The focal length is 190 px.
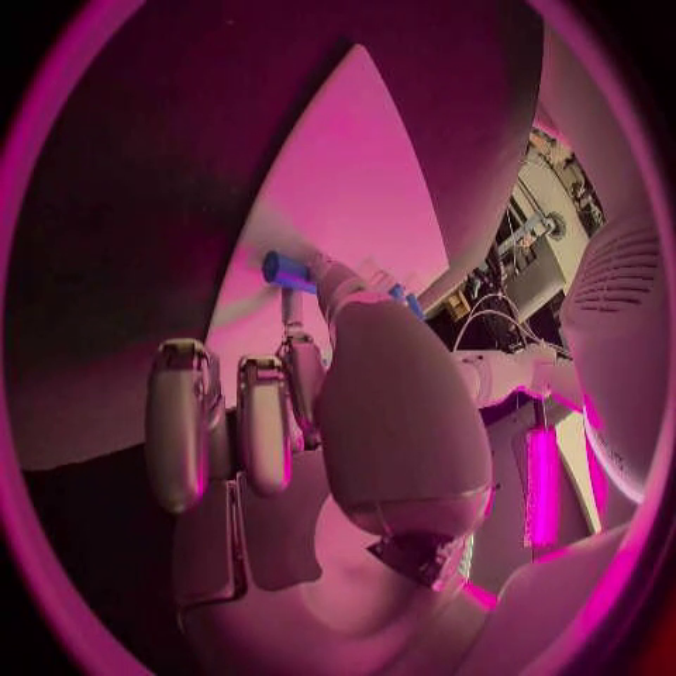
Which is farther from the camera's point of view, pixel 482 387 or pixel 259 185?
pixel 482 387

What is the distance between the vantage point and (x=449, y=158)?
0.098 metres

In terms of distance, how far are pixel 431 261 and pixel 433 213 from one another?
0.111 m

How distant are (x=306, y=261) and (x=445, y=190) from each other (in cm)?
12.9

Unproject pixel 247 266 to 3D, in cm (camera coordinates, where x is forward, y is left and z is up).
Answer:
(9.6, 4.8, 3.1)

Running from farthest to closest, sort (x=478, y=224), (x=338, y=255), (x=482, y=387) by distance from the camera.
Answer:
(x=482, y=387) > (x=478, y=224) > (x=338, y=255)

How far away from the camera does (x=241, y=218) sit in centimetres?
7.6

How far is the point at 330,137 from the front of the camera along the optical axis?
2.44 inches

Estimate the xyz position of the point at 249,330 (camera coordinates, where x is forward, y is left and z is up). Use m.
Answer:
(0.146, 0.068, 0.005)

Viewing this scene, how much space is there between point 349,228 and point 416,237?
90mm

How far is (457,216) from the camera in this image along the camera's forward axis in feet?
0.567

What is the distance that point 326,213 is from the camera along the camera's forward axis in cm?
9.6

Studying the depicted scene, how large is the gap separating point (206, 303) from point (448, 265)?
0.388 meters

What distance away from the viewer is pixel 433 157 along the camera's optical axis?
0.092 meters

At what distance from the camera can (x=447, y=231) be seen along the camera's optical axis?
7.59 inches

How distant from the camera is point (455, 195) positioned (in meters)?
0.139

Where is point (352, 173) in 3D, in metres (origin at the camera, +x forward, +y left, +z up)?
(0.082, -0.010, 0.067)

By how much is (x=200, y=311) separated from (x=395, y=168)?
13.8cm

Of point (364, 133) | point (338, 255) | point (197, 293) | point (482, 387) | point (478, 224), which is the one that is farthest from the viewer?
point (482, 387)

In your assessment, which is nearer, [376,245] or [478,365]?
[376,245]

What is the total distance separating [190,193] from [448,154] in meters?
0.153

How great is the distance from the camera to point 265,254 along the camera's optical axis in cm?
9.7

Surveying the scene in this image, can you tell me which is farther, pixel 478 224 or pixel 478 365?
pixel 478 365
